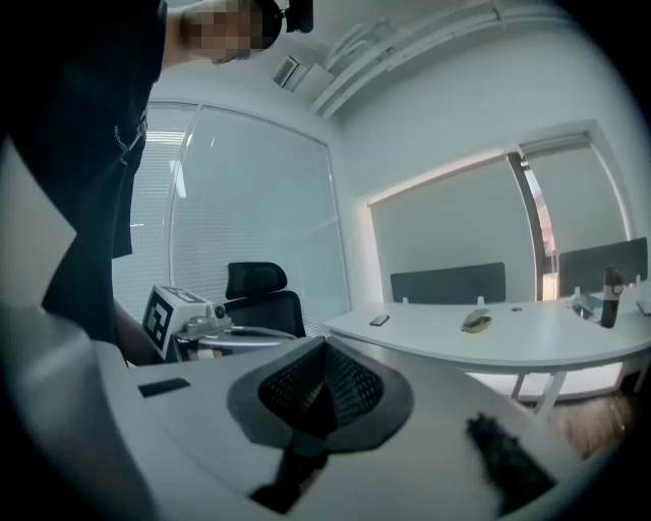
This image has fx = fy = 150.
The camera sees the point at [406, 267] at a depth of 1258 millimetres.
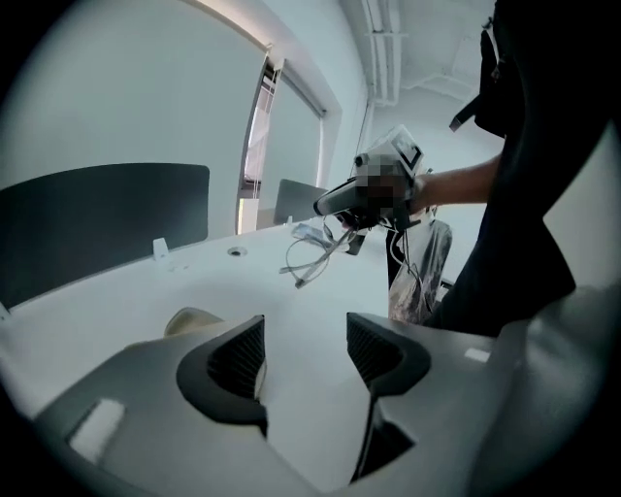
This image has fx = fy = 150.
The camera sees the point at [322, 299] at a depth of 350 millimetres.
